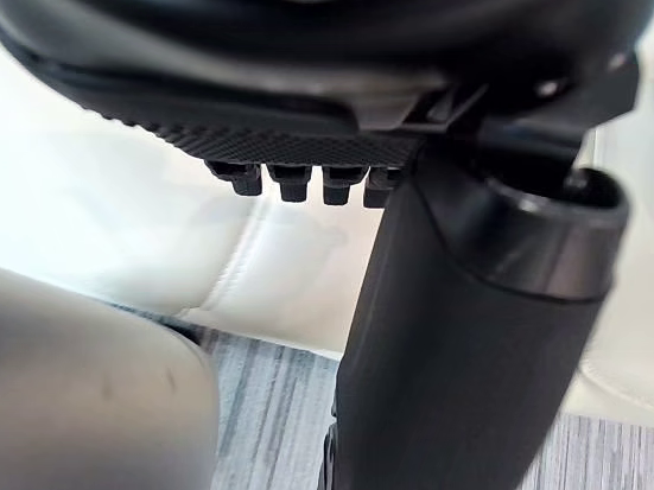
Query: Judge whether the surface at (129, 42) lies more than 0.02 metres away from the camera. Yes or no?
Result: Yes.
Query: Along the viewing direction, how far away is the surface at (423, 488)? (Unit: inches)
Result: 2.3
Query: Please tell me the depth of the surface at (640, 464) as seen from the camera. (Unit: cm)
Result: 66.4
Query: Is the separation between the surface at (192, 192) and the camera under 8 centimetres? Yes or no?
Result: No.
